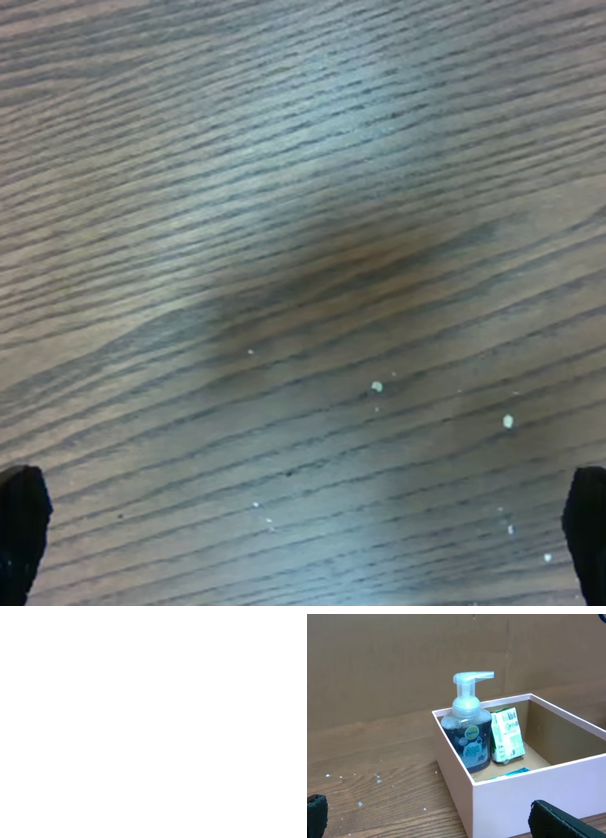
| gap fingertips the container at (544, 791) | 18.1 cm |
